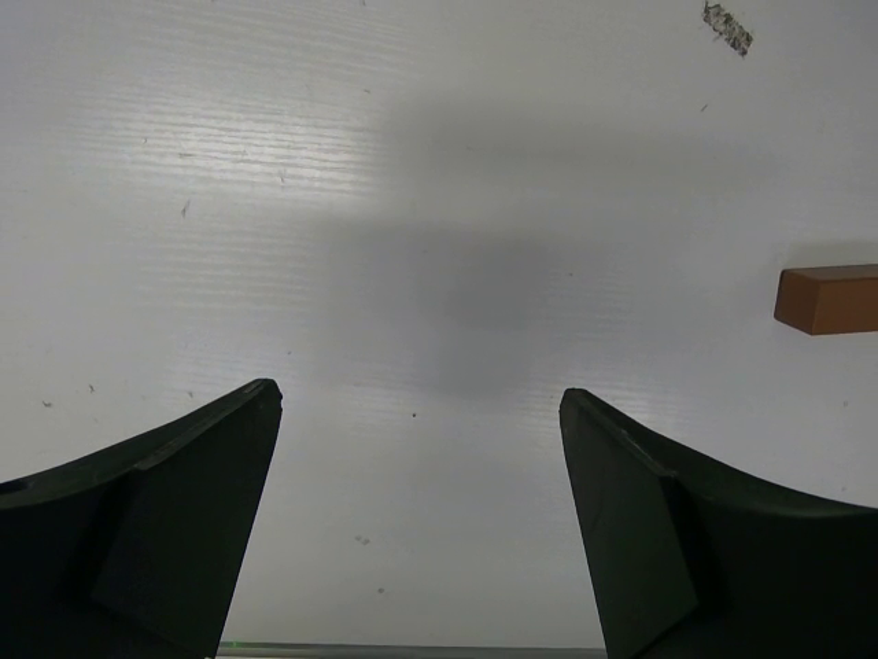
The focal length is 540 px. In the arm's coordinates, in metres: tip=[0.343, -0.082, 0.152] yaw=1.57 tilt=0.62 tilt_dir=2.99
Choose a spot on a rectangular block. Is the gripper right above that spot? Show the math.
Rectangular block: pixel (821, 301)
Where the gripper would land: (402, 296)
Error right in the image ≈ 0.213 m
Error up in the image ≈ 0.000 m
Image right, in the arm's axes = (cos(yaw), sin(yaw)) = (cos(1.57), sin(1.57)) = (0.001, 1.000)
Image up, in the arm's axes = (-sin(yaw), cos(yaw)) = (-1.000, 0.001)
Move = error right · image right + error up · image up = 0.213 · (0.001, 1.000) + 0.000 · (-1.000, 0.001) = (0.000, 0.213) m
Goal = tip + move = (0.343, -0.082) + (0.000, 0.213) = (0.343, 0.131) m
Length of the move = √(0.000² + 0.213²) = 0.213 m
Lined up (within 0.02 m)? 0.213 ≥ 0.02, so no
